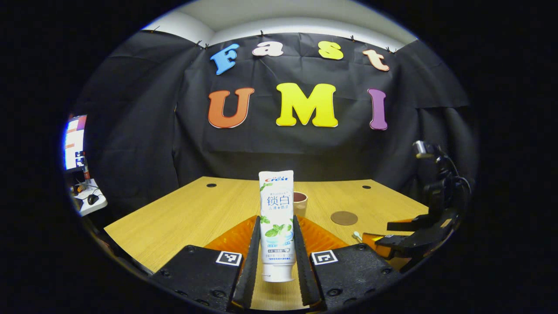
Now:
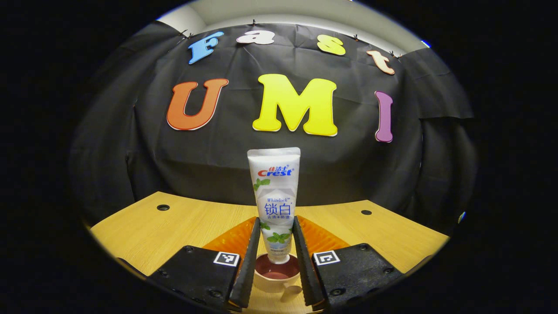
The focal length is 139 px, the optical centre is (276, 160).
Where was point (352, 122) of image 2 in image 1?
[350, 115]
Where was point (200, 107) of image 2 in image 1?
[235, 110]
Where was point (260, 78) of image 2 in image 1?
[277, 87]
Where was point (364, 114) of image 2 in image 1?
[360, 108]
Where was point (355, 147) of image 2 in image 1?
[354, 134]
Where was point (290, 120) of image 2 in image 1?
[303, 117]
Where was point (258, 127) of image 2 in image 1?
[280, 123]
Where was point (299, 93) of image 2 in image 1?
[307, 96]
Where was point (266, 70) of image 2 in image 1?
[281, 80]
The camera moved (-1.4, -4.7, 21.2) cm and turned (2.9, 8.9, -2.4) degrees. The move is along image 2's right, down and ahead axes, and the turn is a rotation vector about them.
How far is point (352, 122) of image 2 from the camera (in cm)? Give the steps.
Match in image 1: (350, 115)
Lens distortion: too large to triangulate
Depth ≈ 51.4 cm
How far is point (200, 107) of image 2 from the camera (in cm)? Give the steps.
Match in image 1: (235, 110)
Lens distortion: too large to triangulate
Depth ≈ 46.9 cm
